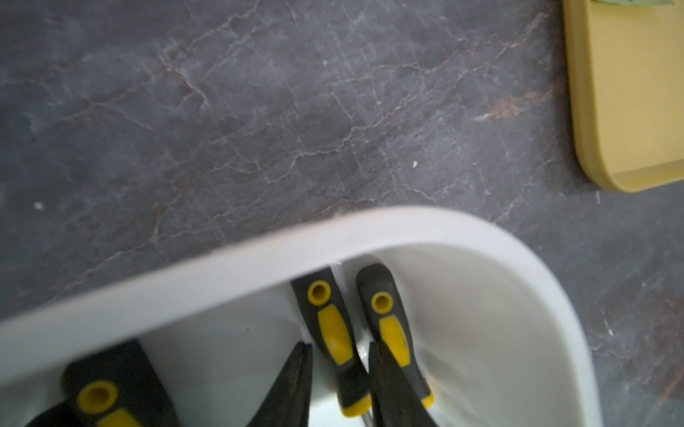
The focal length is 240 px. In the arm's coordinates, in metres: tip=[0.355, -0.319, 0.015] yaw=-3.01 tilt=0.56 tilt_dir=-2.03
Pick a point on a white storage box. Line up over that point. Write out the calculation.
White storage box: pixel (538, 374)
Where the gripper would land: (339, 351)
Error right in the picture ≈ 0.034 m
Error up in the picture ≈ 0.014 m, after correcting for the viewing angle (in raw pixels, the point is below the landing spot)
Picture right, in the arm's axes = (cos(yaw), sin(yaw)) = (cos(-3.01), sin(-3.01)) = (-0.991, -0.131)
Picture up, in the arm's axes = (-sin(yaw), cos(yaw)) = (0.131, -0.991)
Move = error right × picture right + error up × picture up = 0.034 × (-0.991, -0.131) + 0.014 × (0.131, -0.991) = (-0.032, -0.018) m
New position = tip + move = (0.355, -0.319) + (-0.032, -0.018) = (0.323, -0.337) m
Distance to move = √((-0.032)² + (-0.018)²) = 0.037 m
Lined up to begin with (within 0.02 m)? 0.037 ≥ 0.02, so no
